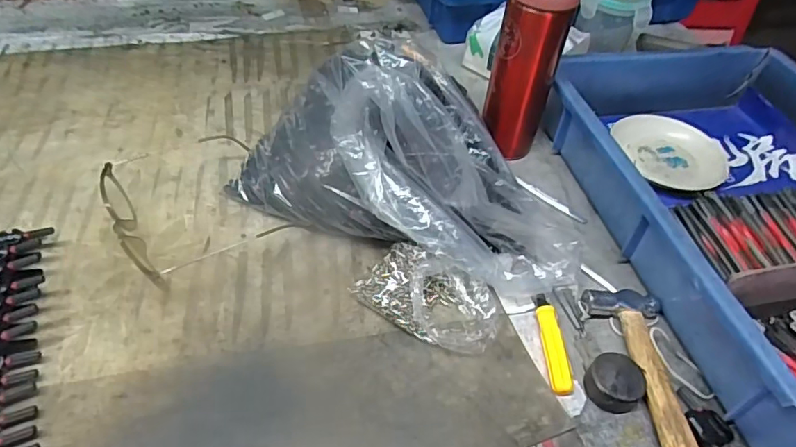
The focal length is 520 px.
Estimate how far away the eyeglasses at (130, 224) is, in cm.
46.4
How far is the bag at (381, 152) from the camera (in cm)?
43.4
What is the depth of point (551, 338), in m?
0.398
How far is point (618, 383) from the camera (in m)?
0.370
